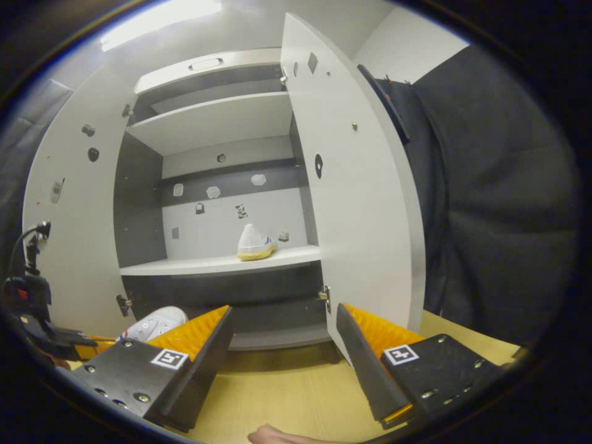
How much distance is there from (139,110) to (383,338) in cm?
79.9

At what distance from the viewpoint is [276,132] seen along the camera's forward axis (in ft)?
2.109

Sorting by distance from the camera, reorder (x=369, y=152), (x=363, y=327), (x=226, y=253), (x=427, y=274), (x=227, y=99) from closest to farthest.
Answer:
(x=363, y=327)
(x=369, y=152)
(x=227, y=99)
(x=226, y=253)
(x=427, y=274)

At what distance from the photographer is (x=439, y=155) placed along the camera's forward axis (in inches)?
31.68

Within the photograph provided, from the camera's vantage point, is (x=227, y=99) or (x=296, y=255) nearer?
(x=296, y=255)

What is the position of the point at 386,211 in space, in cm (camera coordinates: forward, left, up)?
(14.1, -7.0, 0.9)

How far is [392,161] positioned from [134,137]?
0.685 m

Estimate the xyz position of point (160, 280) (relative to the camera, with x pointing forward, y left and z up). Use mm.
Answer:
(471, 411, -203)

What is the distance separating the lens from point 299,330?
35.4 centimetres

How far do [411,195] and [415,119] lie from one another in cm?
111.7

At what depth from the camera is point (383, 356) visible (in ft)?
0.211

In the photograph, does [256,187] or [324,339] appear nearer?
[324,339]

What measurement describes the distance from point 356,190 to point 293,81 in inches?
14.22

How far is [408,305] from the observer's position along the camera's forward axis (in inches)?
4.48

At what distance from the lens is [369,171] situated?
15.4 cm

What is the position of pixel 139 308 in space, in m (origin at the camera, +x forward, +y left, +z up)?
(0.324, 0.381, -0.241)

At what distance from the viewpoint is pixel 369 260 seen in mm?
176

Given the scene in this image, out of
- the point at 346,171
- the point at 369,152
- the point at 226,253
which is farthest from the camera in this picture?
the point at 226,253

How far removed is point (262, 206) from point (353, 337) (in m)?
0.583

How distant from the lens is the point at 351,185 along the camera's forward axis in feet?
0.642

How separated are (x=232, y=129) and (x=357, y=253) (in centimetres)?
59.8

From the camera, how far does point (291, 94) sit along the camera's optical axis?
0.367m

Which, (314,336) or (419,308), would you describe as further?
(314,336)
